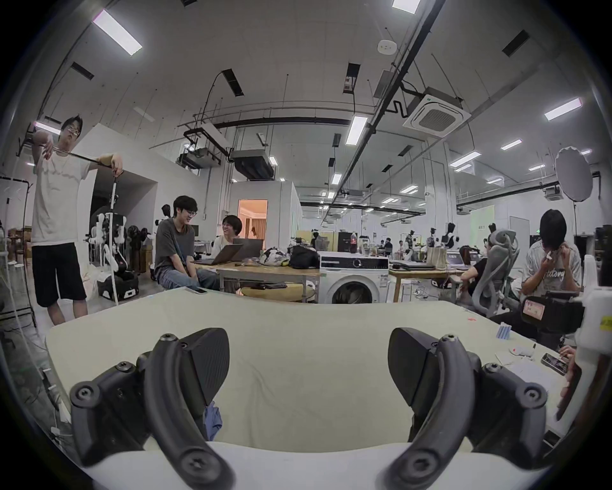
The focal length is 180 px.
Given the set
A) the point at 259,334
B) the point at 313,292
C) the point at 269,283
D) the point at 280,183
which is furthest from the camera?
the point at 280,183

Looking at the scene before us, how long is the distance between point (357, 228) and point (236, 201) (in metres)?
5.61

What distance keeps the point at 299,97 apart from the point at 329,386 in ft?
19.90

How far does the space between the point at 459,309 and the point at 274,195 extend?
6.26 metres

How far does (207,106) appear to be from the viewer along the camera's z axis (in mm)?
4226

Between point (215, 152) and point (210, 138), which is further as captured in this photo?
point (215, 152)

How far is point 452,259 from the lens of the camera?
1.65 meters

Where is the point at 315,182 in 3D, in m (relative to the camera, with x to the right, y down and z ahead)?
(0.463, -3.070, 8.518)

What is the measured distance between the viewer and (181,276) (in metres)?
1.30

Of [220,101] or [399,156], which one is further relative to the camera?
[399,156]

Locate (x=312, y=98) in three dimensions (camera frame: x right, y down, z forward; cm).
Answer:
(17.6, -432.6, 421.9)

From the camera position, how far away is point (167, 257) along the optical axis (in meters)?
1.38

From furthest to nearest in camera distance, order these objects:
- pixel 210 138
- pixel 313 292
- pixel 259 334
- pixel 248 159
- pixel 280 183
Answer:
pixel 280 183, pixel 248 159, pixel 210 138, pixel 313 292, pixel 259 334

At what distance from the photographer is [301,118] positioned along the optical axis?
343.9 cm

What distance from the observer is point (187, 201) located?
1.36 metres

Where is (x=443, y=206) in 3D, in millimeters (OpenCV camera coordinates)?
(5064, -1423, 5351)

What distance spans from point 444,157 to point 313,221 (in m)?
6.51

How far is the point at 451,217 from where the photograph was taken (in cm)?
526.3

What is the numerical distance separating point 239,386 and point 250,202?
661.7 cm

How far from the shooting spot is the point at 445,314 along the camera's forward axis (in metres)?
0.82

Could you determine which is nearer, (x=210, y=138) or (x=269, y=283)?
(x=269, y=283)

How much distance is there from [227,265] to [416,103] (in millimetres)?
3705

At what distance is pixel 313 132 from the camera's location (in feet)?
20.28
